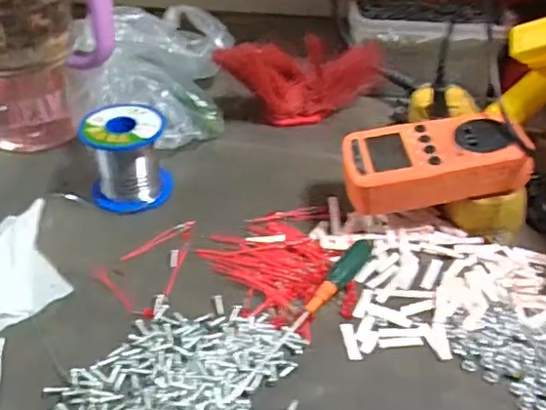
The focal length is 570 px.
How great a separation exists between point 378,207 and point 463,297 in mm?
84

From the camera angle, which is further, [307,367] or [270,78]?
[270,78]

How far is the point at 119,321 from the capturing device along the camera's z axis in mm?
366

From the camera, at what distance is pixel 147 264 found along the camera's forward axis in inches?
16.13

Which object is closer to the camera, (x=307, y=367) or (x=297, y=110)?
(x=307, y=367)

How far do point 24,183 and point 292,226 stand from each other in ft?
0.77

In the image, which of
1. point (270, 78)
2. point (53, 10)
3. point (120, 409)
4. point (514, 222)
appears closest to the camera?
point (120, 409)

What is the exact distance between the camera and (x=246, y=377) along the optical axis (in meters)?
0.33

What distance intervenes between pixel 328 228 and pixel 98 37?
241mm

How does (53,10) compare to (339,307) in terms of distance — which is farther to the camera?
(53,10)

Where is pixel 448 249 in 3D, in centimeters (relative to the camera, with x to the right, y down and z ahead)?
(13.0, 3.3, 42.1)

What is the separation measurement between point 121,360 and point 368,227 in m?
0.20

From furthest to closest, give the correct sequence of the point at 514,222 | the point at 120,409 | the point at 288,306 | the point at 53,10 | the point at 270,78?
the point at 270,78 > the point at 53,10 > the point at 514,222 > the point at 288,306 > the point at 120,409

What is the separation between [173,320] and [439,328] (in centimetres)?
17.1

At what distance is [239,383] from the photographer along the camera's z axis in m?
0.33

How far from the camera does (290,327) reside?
1.186ft

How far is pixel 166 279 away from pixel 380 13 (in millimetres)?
428

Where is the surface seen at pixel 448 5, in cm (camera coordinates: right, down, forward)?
(19.6, -22.3, 63.8)

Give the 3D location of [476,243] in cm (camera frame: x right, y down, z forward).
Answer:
(15.0, 2.8, 42.0)

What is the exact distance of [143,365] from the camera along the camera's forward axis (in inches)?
13.42

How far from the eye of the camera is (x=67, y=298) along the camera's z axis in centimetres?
38.4

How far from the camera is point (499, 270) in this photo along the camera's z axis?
399mm

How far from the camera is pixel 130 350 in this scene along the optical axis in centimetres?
34.8
